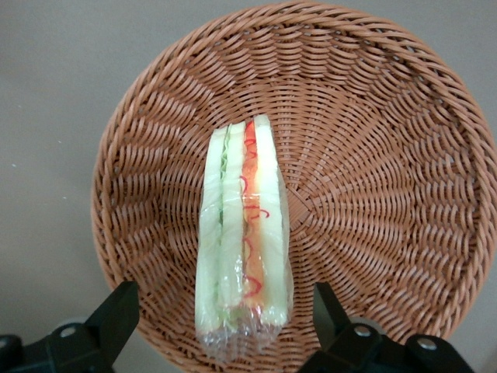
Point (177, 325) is four centimetres above the table.
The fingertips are eleven centimetres off the table.
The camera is twenty-seven centimetres above the table.
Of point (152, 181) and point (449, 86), point (449, 86) is higher.
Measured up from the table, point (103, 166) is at five centimetres.
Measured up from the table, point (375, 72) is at four centimetres.
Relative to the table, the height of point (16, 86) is zero centimetres.
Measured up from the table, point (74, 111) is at zero centimetres.
